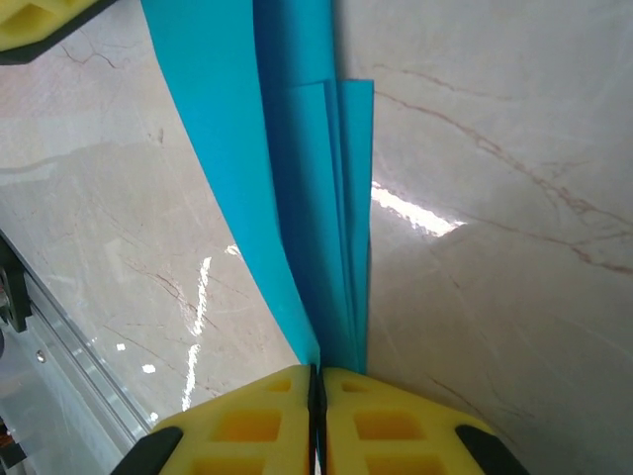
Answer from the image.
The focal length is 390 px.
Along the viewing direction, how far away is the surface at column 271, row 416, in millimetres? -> It's 69 millimetres away.
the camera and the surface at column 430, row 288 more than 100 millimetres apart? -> No
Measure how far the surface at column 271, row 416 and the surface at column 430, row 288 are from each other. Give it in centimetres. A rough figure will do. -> Roughly 4 centimetres in a straight line.
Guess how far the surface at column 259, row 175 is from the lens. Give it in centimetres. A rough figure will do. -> 8 centimetres or so.
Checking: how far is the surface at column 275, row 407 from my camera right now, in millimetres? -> Estimated at 70 millimetres.
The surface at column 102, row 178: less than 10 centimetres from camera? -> No
